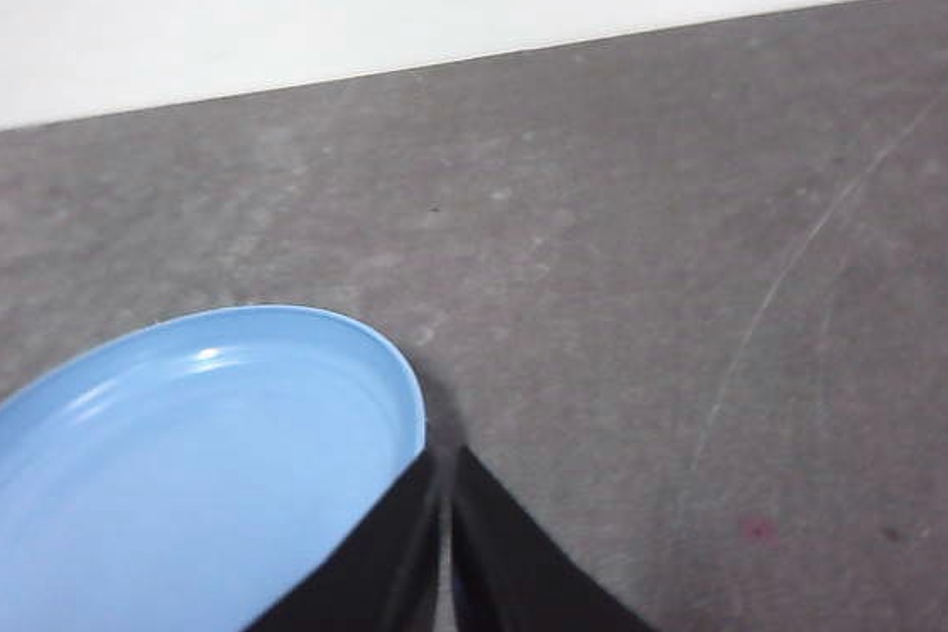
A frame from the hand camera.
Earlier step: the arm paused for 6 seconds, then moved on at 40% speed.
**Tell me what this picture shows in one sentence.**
A shiny blue plate sits on a scuffed grey surface, with the dark fingers of a gripper at the bottom of the view.

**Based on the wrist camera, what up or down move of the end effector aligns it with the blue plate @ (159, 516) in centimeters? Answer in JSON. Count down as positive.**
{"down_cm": 11.3}

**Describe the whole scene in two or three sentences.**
A glossy light blue plate, partly cut off at the left, rests on a worn grey surface with pale scratches and a small pinkish-red spot. Two dark gripper fingers come in from the bottom, close to the plate's rim. A plain white area runs along the top of the view.

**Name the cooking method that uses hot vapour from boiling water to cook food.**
Steaming

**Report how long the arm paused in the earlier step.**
6 seconds

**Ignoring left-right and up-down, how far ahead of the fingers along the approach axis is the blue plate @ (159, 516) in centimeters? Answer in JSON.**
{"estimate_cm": 13.7}

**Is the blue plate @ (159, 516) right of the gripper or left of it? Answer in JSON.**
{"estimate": "left"}

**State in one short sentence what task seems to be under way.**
The gripper seems to be reaching toward the rim of a blue plate, perhaps to pick it up.

